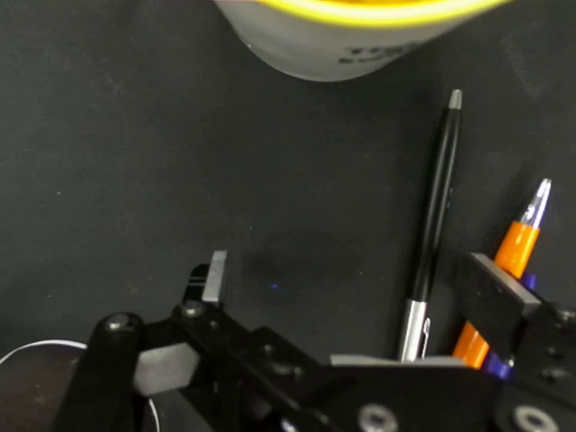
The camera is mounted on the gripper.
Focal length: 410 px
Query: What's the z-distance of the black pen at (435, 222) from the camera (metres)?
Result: Roughly 0.157 metres from the viewpoint.
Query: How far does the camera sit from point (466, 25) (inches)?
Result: I'd say 5.7 inches.
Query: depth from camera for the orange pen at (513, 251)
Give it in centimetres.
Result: Close to 15.7 centimetres.
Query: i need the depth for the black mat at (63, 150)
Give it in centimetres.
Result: The depth is 15.7 centimetres.
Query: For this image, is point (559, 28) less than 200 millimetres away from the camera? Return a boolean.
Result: true
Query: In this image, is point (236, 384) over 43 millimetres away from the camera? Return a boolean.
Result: true
